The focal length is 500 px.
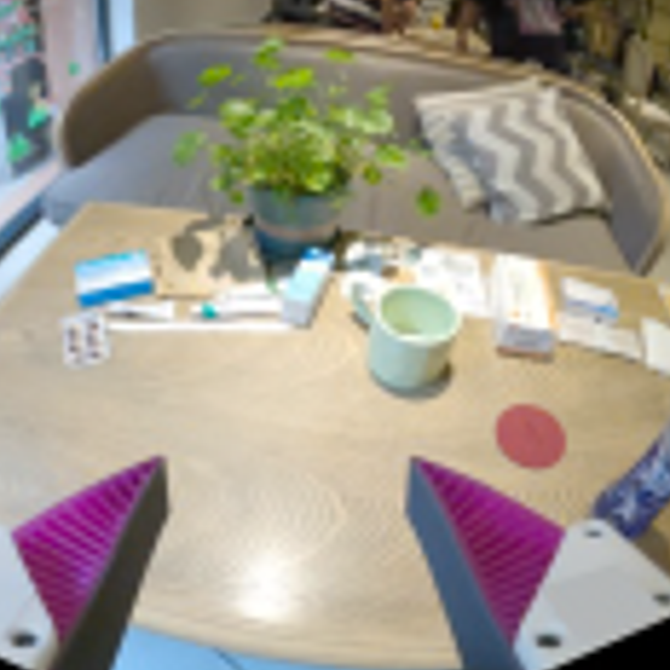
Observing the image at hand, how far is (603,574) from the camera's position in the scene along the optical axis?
3.27 inches

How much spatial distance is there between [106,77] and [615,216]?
1662mm

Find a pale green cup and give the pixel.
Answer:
(407, 337)

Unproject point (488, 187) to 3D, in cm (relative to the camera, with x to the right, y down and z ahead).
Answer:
(44.8, -41.2, 136.7)

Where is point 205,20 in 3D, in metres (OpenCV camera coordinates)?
(-0.655, -1.620, 2.185)

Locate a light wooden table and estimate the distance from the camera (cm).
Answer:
(251,470), 49.0 cm

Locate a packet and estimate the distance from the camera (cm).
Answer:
(667,476), 37.8 cm

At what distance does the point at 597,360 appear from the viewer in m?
0.654

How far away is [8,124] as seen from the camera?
3.997ft

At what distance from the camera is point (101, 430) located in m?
0.495

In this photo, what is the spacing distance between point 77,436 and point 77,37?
163.0 centimetres

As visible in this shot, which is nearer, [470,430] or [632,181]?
[470,430]

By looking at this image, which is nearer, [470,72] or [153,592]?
[153,592]

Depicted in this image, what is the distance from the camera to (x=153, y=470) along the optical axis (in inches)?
5.25

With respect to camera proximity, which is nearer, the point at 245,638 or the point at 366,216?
the point at 245,638

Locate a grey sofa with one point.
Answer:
[372,89]

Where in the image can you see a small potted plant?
(291, 158)

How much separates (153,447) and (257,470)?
111 millimetres

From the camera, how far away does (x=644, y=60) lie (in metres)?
3.102

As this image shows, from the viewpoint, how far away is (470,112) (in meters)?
1.384

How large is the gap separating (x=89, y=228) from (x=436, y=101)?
115.7cm

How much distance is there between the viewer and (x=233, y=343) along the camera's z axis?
614 millimetres
